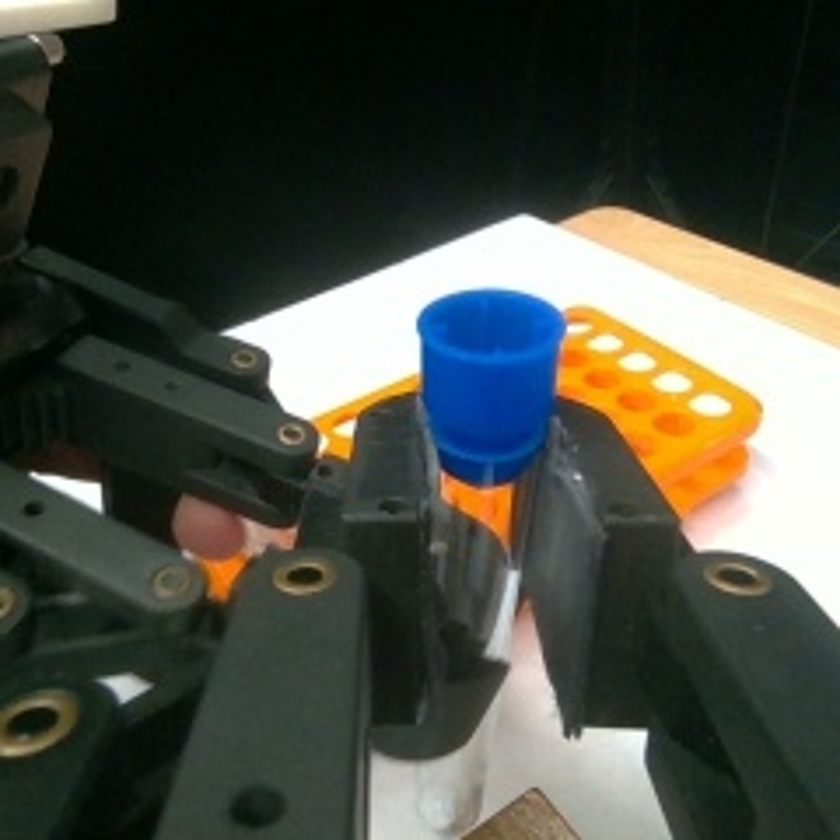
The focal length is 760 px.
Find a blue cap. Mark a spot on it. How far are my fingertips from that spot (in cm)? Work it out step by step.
Where the fingertips would meet: at (461, 477), depth ≈ 11.2 cm
Blue cap: at (491, 330), depth ≈ 7.6 cm
Forward = object depth - fingertip depth = 7.6 - 11.2 = -3.6 cm
Right of the fingertips ≈ 0.0 cm
Down from the fingertips ≈ -1.7 cm
Straight-line distance = √(forward² + right² + down²) = √((-3.6)² + 0.0² + (-1.7)²) = 4.0 cm
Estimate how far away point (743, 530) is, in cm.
33.8
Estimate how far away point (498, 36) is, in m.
1.29
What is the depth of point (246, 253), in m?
1.14
